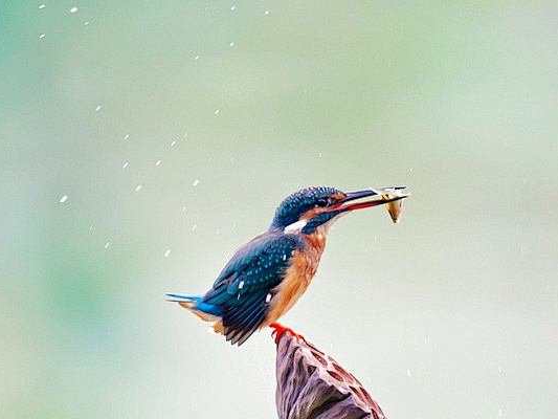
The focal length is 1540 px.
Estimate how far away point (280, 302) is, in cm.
88.1
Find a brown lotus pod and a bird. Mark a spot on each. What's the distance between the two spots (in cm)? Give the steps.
Brown lotus pod: pixel (330, 408), depth ≈ 73.0 cm
Bird: pixel (277, 261), depth ≈ 87.9 cm
Gap across the image ≈ 8.7 cm
Depth gap = 87.9 - 73.0 = 14.9 cm
Total distance = sqrt(gap across the image^2 + depth gap^2) = sqrt(8.7^2 + 14.9^2) = 17.3 cm
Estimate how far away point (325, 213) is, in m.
0.903
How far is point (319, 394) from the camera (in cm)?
73.0
